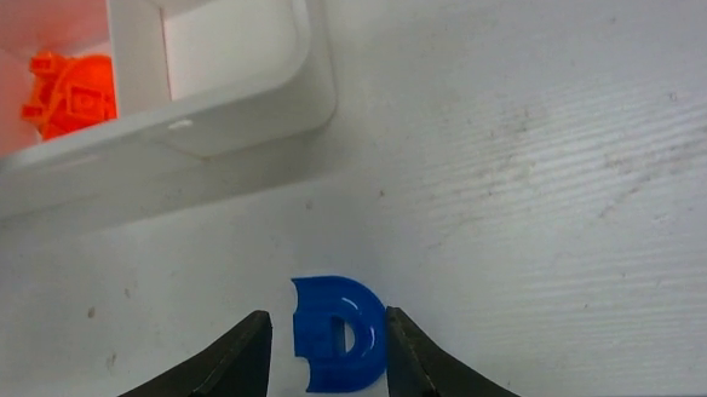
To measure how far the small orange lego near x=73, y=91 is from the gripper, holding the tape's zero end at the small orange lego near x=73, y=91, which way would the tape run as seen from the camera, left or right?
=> right
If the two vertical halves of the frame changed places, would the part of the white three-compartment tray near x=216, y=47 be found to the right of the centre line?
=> yes
